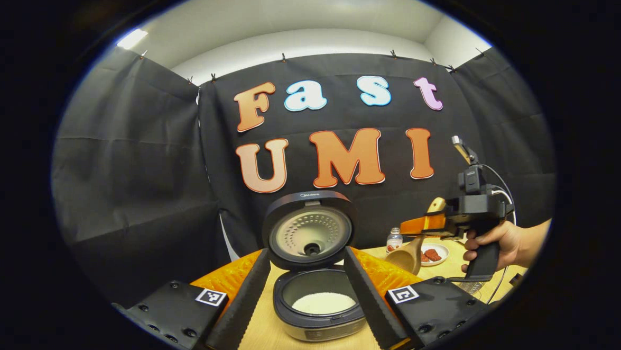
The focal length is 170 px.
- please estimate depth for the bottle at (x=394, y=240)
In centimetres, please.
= 56.5
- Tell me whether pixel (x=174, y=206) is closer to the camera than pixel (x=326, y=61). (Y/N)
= Y
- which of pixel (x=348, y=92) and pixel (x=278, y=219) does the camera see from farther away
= pixel (x=348, y=92)
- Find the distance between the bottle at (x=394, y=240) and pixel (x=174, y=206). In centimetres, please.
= 101.3
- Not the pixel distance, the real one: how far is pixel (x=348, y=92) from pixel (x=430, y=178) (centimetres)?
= 67.2
